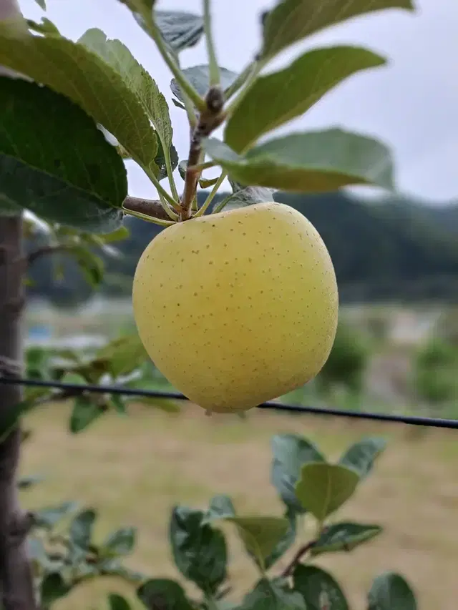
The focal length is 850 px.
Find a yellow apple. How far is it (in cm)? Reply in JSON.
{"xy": [237, 305], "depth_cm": 35.9}
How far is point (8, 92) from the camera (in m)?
0.330
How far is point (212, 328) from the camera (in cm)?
36.4
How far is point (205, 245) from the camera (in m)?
0.361
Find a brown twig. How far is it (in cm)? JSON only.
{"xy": [195, 146], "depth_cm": 34.2}
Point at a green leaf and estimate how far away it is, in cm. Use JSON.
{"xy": [309, 161], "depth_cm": 29.0}
